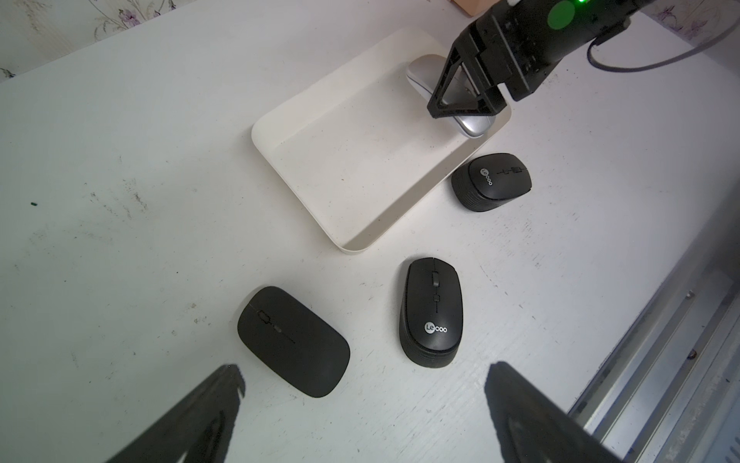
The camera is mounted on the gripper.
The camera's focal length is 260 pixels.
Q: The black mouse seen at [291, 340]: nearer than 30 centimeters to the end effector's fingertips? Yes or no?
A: yes
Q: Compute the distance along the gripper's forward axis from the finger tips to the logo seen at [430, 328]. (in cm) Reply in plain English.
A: Around 11.1 centimeters forward.
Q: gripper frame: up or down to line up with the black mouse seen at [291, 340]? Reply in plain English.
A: For pointing at the black mouse seen at [291, 340], the required vertical shift in the tool frame is down.
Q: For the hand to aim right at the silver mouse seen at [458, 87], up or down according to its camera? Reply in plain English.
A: I'd say up.
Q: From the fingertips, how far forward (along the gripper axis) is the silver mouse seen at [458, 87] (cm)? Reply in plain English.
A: The silver mouse seen at [458, 87] is 21.4 centimeters ahead.
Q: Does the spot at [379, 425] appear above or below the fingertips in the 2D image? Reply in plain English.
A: In the 2D image, the spot at [379, 425] is below the fingertips.
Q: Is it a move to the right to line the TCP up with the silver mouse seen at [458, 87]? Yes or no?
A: yes
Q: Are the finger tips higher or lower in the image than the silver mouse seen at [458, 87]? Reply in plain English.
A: The finger tips are lower in the image.
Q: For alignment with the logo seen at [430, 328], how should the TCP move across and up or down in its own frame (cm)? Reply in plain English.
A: To center the logo seen at [430, 328] on the tool axis, the gripper moves 5.8 centimeters right and 9.7 centimeters down.
